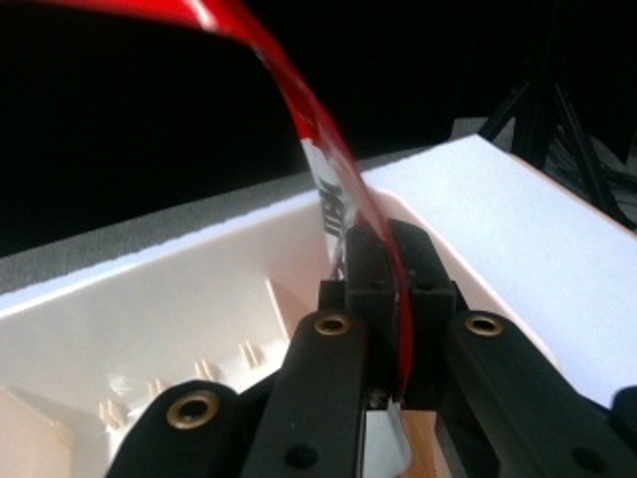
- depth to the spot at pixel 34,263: 1369 mm
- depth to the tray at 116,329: 205 mm
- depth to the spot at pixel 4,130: 981 mm
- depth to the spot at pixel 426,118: 1229 mm
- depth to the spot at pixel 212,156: 1174 mm
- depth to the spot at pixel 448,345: 70 mm
